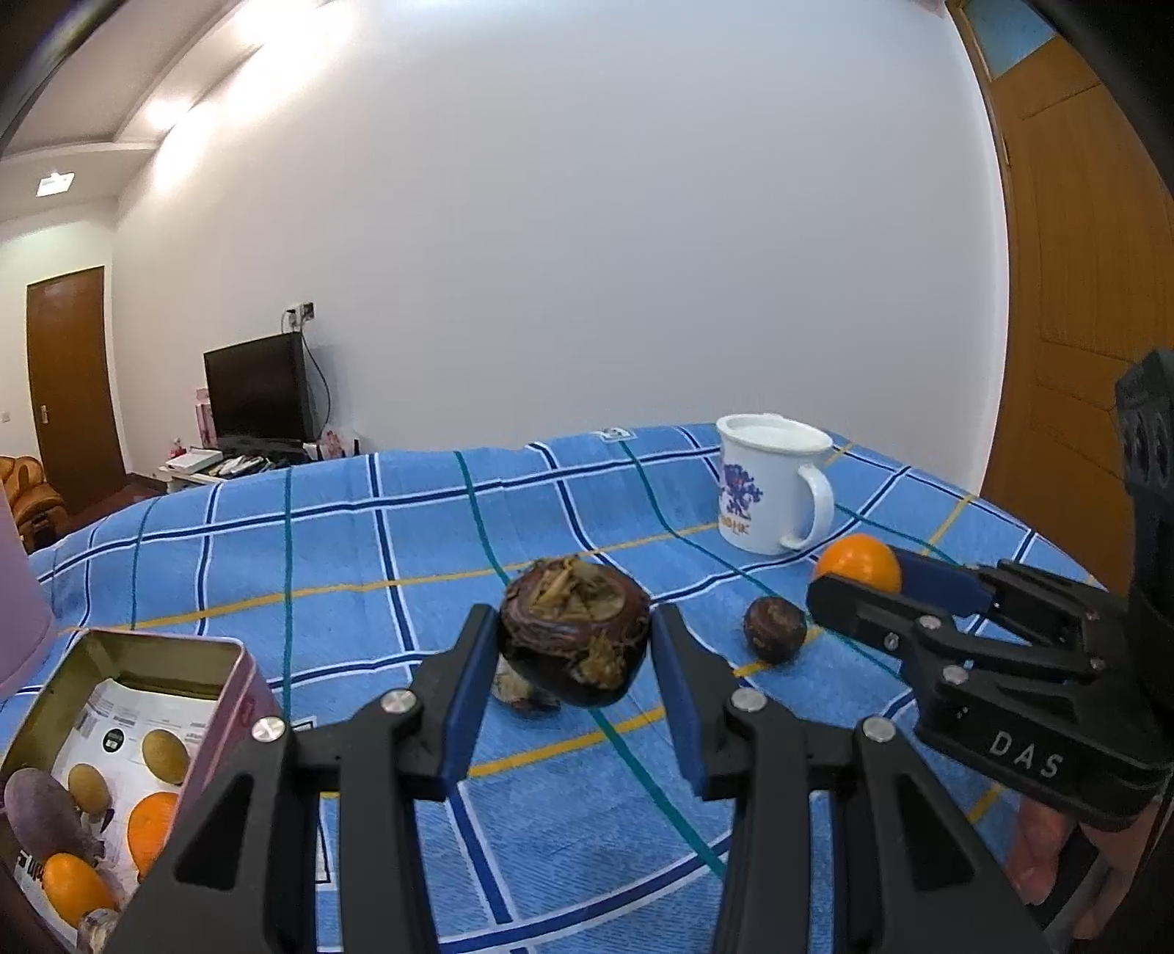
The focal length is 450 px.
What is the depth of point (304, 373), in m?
1.422
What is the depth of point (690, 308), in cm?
112.8
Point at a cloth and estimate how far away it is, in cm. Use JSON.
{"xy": [552, 853], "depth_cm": 13.0}
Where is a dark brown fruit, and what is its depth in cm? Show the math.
Position in the image: (572, 617)
Edges: (501, 609), (645, 651)
Apparent size = √((645 - 501)² + (651 - 609)²) = 150 px
Actual size ≈ 3.9 cm
Distance from the camera = focal length × actual size / apparent size = 450 × 3.9 / 150 = 11.7 cm
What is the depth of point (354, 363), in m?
1.470
